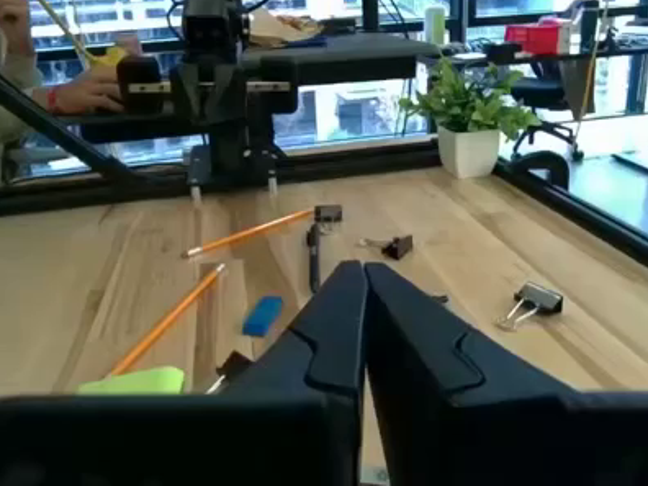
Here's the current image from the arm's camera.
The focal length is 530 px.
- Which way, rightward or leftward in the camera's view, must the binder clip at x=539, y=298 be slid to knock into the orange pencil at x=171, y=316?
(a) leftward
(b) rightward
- a
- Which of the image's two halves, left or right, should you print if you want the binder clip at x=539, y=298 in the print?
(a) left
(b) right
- b
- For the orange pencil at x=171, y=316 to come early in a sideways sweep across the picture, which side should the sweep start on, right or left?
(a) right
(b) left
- b
